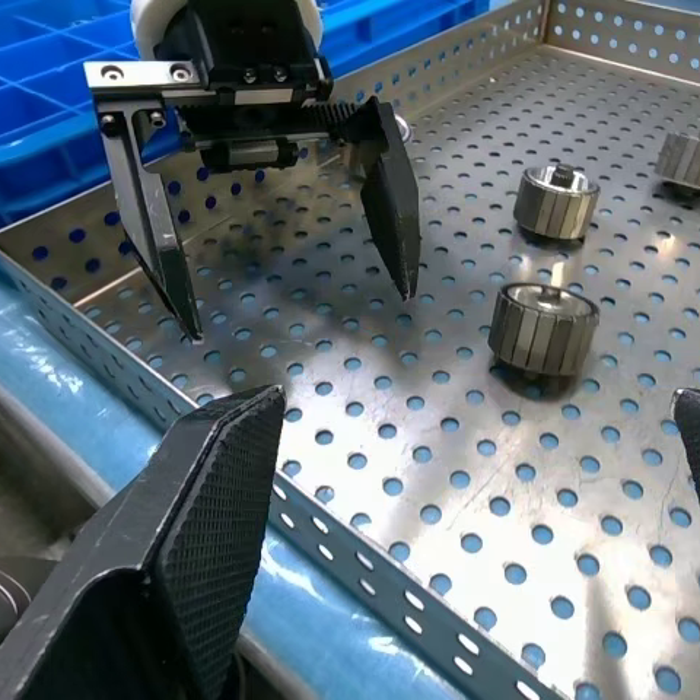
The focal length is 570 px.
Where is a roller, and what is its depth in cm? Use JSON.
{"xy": [543, 327], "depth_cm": 18.7}
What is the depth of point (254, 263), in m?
0.25
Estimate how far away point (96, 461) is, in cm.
18.9
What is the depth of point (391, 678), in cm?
14.1
